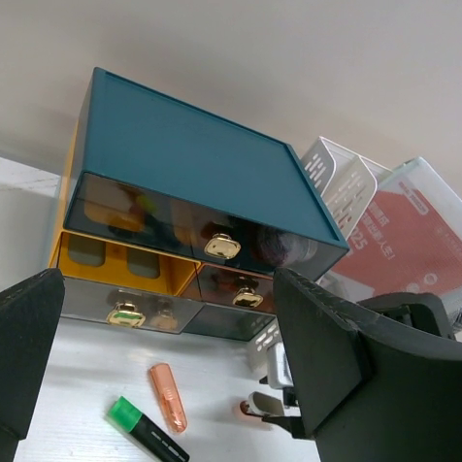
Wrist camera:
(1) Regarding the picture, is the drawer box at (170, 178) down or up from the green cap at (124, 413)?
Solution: up
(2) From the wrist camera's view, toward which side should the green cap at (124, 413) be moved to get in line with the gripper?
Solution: right
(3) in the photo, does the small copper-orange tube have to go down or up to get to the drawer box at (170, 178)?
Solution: up
